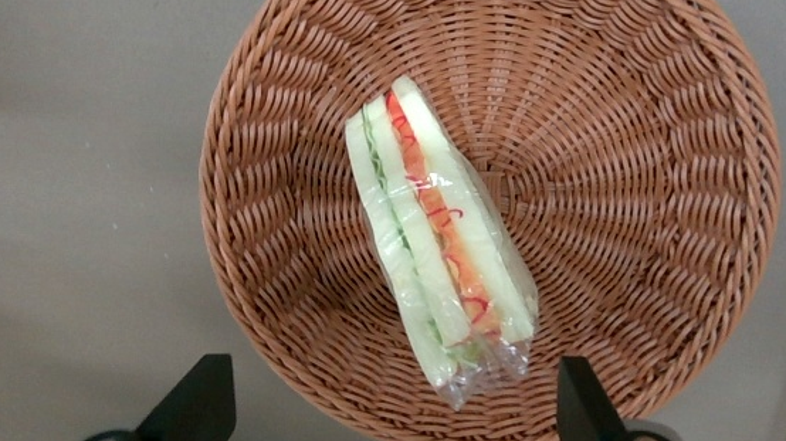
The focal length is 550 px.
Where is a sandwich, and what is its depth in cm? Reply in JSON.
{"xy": [437, 240], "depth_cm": 23.7}
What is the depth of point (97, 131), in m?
0.33
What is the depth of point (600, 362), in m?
0.32
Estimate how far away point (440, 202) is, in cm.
24.6
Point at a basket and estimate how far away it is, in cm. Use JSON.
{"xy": [622, 155], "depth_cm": 31.0}
